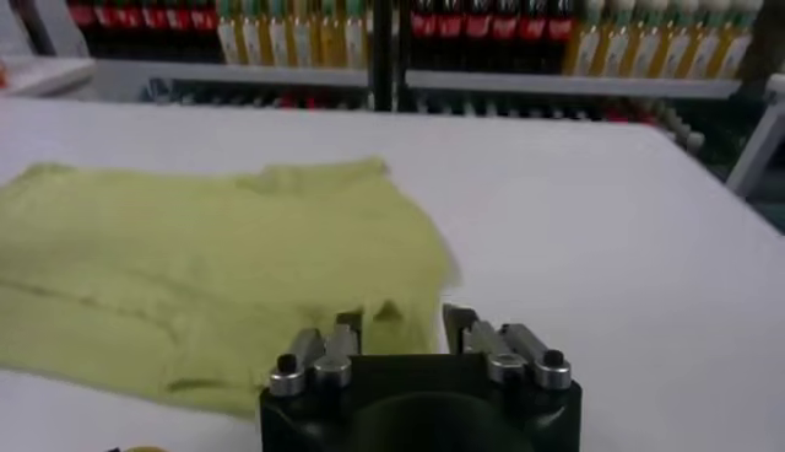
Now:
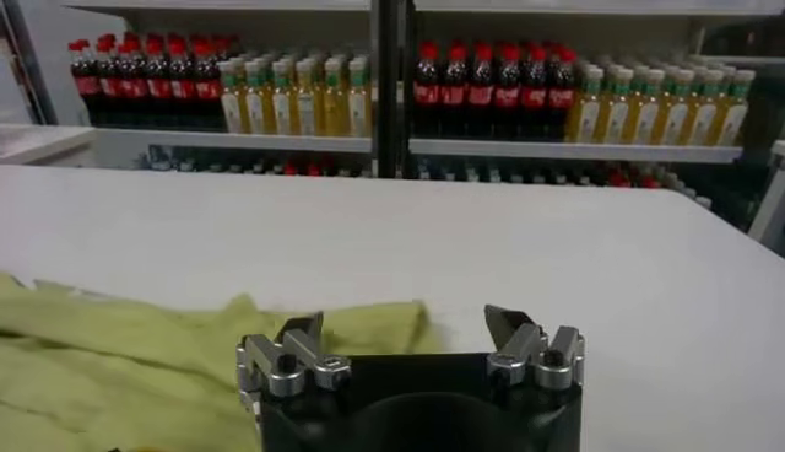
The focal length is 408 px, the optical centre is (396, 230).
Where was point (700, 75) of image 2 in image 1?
[706, 4]
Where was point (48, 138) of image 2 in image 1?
[49, 70]
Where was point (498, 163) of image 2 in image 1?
[495, 97]
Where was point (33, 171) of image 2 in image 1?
[44, 104]
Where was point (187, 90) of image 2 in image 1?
[182, 20]
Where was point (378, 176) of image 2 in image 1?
[375, 110]
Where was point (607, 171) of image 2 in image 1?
[605, 105]
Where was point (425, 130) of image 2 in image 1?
[421, 63]
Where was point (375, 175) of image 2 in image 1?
[372, 109]
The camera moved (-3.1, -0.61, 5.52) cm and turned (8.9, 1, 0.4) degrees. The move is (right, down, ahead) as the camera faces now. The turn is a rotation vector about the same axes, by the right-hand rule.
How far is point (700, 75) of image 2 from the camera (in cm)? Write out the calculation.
Match in image 1: (706, 4)
Lens distortion: small
Without the rotation = (706, 4) rotated by (-8.9, -1, -0.4) degrees = (673, 81)
Shift in x = 673 - 700 = -27 px
Pixels from centre = 673 - 396 = 277 px
Depth = (focal length · move right - pixels from centre · move ahead) / shift = (408 · (-3.1) - 277 · 5.52) / (-27) = (-1264.8 - 1529.04) / (-27) = -2793.84 / (-27) = 103.5 cm
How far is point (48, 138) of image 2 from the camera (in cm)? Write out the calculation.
Match in image 1: (49, 70)
Lens distortion: small
Without the rotation = (49, 70) rotated by (-8.9, -1, -0.4) degrees = (52, 140)
Shift in x = 52 - 48 = 4 px, too small to triangulate
Estimated depth ≈ 87.2 cm
